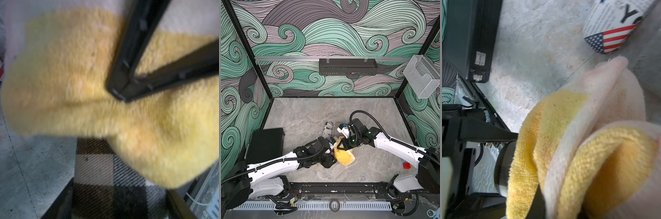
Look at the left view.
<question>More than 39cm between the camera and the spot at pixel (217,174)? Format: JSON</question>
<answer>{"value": false}</answer>
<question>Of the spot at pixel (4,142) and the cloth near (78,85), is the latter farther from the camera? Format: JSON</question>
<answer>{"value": false}</answer>
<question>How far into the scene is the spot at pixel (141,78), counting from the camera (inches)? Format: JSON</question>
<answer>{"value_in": 2.1}</answer>
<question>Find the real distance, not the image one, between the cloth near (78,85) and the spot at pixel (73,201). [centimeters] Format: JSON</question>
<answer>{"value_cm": 5.9}</answer>
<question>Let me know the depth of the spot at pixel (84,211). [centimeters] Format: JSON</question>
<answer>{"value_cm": 6.5}</answer>
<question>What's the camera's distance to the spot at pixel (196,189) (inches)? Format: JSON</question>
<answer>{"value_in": 7.9}</answer>
